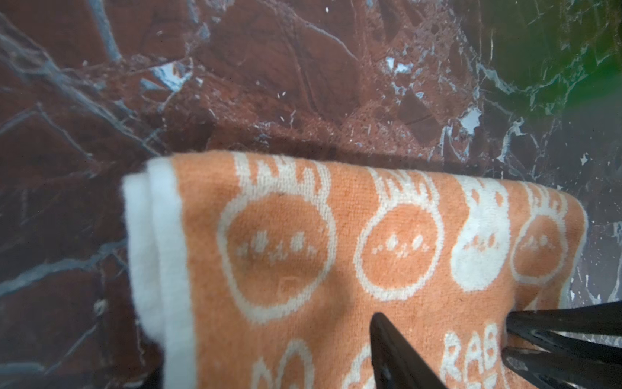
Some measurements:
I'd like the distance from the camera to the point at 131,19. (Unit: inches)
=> 3.2 in
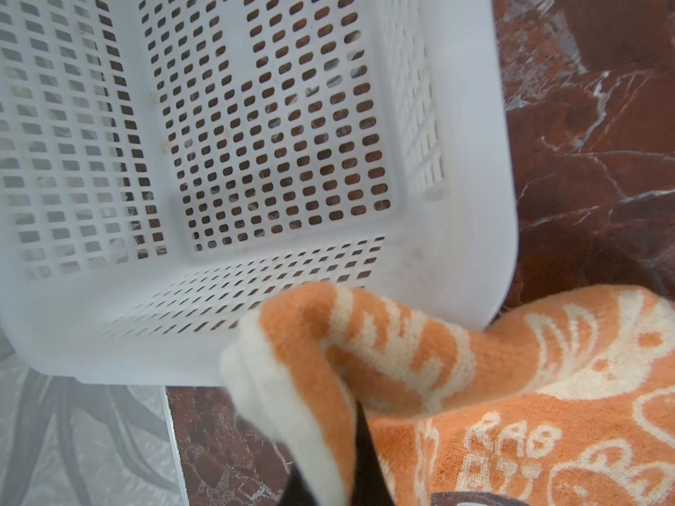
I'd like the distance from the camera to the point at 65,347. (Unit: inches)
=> 6.9 in
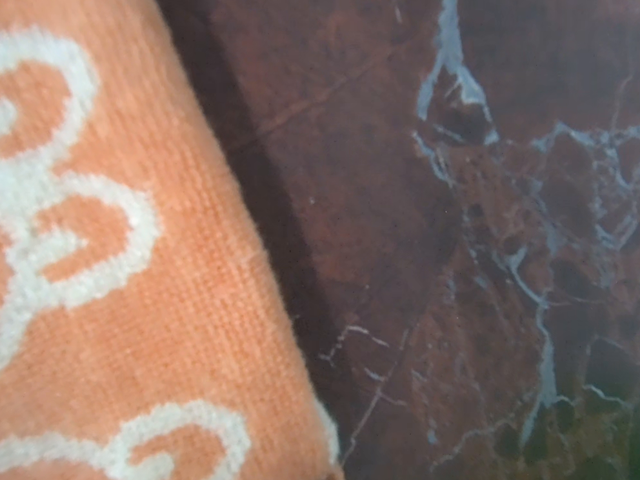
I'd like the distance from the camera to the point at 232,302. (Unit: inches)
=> 3.2 in
